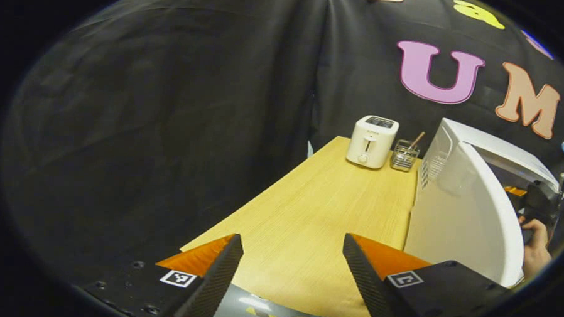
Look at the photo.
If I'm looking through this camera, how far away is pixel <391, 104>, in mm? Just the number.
660
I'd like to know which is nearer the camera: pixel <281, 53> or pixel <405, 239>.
pixel <405, 239>
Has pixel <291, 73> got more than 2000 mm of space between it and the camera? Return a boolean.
false
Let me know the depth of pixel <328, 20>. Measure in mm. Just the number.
612
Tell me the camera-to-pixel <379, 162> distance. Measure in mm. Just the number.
575
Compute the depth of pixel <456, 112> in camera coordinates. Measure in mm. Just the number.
495
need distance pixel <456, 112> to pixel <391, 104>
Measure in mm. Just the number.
262
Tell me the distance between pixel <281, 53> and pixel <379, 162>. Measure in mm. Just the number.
521
